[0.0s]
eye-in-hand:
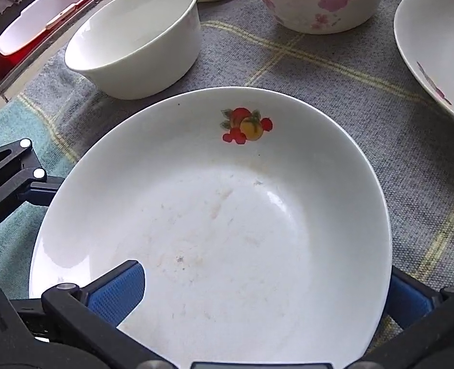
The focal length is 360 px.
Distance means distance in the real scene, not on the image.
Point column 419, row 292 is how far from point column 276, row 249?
75 millimetres
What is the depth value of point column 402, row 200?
160 millimetres
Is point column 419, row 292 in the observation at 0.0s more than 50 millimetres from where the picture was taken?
Yes
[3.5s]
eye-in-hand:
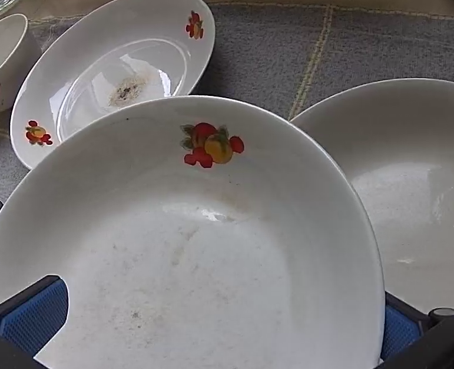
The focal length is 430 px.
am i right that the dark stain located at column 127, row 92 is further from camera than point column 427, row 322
Yes
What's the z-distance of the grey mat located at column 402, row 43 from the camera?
260 millimetres
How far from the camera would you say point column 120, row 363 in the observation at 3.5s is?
153 millimetres
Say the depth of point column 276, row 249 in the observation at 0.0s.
160 millimetres
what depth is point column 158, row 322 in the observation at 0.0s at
161 millimetres
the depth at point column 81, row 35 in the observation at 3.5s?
356 millimetres
